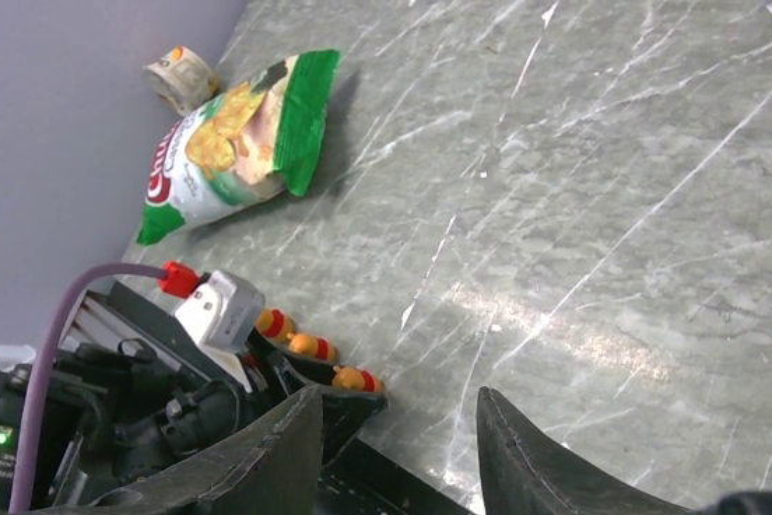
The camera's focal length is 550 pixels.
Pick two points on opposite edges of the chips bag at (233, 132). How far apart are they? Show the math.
Real size: about 12.3 cm
Edges: (221, 94), (256, 202)
Apparent size = sqrt((256 - 221)^2 + (202 - 94)^2) = 114 px
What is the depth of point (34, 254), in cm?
71.8
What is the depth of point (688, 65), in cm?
41.1
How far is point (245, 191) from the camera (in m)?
0.564
